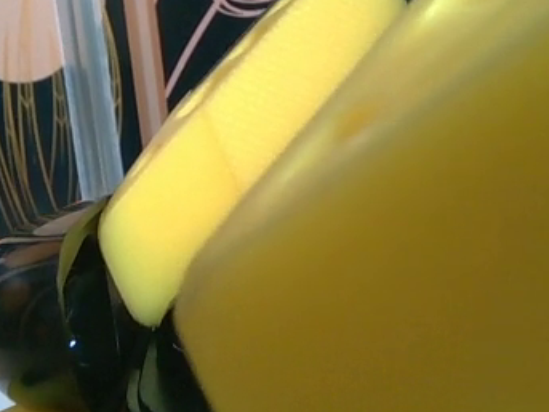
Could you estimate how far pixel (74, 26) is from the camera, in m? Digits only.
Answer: 0.749
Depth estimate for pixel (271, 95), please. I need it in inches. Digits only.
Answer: 3.3
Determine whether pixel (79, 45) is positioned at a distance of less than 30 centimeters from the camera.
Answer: No.
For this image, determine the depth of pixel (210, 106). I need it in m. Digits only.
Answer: 0.080
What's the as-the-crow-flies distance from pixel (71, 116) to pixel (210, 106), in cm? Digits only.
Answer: 74.5
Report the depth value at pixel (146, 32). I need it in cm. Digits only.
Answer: 74.8
